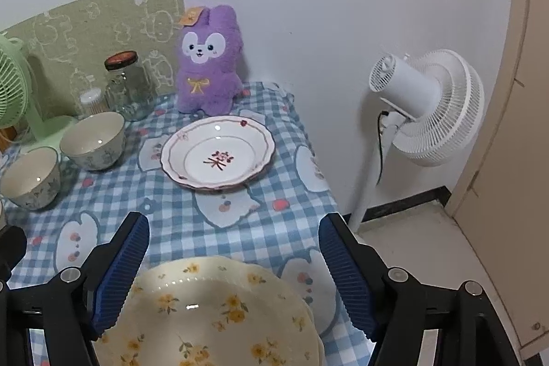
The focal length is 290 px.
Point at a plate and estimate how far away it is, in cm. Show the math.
Location: (213, 153)
Edges: (162, 167), (273, 139)
Size in the image = sqrt((273 - 162)^2 + (167 - 139)^2) = 114 px
Physical size: about 17.5 cm
Depth = focal length * physical size / size in the image = 290 * 17.5 / 114 = 44.5 cm
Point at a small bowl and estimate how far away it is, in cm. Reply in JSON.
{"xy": [26, 175], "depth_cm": 41.8}
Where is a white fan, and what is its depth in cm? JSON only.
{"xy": [434, 93], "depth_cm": 51.0}
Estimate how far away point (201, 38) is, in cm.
52.7
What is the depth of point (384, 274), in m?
0.07
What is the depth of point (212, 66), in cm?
52.9
